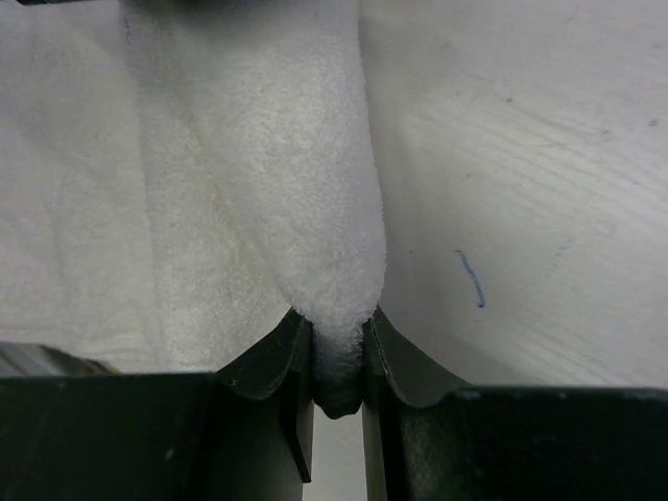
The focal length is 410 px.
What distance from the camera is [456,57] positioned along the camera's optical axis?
15.3 cm

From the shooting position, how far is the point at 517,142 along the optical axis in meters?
0.148

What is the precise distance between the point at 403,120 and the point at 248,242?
0.265ft

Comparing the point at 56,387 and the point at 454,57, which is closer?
the point at 56,387

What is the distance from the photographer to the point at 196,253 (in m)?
0.188

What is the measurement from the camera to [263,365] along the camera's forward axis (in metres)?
0.084

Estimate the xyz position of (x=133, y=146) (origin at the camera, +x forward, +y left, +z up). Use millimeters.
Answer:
(198, 102, 54)

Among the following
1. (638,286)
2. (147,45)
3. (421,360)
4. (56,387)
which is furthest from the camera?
(147,45)

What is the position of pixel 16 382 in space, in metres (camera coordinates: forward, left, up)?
(0.034, 0.027, -0.011)

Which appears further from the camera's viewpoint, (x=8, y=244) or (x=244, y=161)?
(x=8, y=244)

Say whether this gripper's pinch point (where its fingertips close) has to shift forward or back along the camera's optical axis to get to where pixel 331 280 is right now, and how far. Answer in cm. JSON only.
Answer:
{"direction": "back", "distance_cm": 2.3}

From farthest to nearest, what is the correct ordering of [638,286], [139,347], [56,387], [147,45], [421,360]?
[139,347] > [147,45] > [638,286] > [421,360] > [56,387]

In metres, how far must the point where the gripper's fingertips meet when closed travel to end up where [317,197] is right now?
0.040

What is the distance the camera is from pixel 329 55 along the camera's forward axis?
15.4cm

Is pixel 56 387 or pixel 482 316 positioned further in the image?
pixel 482 316

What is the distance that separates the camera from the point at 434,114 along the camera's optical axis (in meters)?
0.158

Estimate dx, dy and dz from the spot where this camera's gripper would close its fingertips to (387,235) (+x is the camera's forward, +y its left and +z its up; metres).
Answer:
(0.019, -0.020, 0.027)

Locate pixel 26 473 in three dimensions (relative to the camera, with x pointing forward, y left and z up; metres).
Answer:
(0.030, 0.023, -0.016)

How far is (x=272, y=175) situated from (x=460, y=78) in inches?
3.12

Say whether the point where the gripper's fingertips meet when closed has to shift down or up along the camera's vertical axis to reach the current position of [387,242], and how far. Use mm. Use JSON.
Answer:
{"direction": "up", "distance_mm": 24}

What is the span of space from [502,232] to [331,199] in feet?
0.215

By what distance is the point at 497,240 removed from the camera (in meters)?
0.154

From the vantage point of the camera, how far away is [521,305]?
0.153m

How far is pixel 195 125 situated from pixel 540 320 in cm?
16.4

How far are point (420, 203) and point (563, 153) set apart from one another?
0.174 ft

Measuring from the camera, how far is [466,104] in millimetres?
153

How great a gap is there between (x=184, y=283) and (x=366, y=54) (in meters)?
0.128
